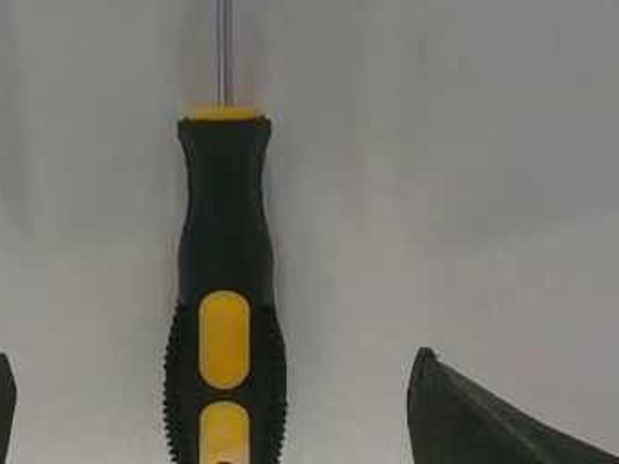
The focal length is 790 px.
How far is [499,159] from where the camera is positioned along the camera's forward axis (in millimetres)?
169

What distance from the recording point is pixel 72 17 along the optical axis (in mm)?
153

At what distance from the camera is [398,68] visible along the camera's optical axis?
0.16 meters

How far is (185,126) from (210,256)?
0.03m

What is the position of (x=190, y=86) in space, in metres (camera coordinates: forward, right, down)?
(0.159, -0.024, -0.029)

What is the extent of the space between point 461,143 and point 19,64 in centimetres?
9.1

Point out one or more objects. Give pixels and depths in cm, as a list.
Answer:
- screwdriver (225, 346): 15.0 cm

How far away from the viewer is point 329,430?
18.2 cm

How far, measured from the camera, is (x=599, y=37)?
165 millimetres

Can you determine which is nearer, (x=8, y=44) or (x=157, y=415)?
(x=8, y=44)

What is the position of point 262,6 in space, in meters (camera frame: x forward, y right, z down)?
(0.156, -0.010, -0.044)

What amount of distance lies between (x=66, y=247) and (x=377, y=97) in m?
0.07

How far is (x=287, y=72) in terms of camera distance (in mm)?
160

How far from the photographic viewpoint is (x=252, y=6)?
0.16m

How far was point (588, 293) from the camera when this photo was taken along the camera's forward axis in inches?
7.07

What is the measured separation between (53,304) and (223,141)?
0.180 ft
